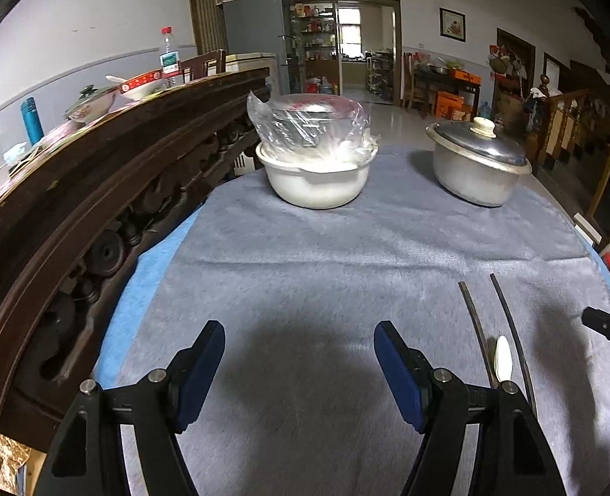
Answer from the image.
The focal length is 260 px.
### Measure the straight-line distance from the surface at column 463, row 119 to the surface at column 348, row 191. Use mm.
approximately 4053mm

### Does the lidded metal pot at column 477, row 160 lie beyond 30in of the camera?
no

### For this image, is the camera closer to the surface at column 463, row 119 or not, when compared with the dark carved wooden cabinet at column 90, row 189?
no

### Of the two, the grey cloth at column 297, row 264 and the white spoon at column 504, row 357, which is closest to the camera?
the white spoon

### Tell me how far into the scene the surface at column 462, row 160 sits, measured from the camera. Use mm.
approximately 342mm

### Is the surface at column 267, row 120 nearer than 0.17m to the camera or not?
no

